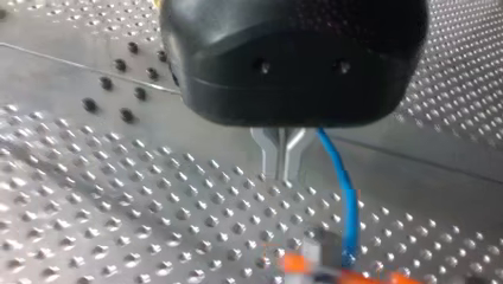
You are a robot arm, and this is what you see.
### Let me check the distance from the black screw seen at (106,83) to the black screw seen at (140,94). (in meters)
0.030 meters

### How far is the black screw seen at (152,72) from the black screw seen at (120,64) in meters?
0.029 meters

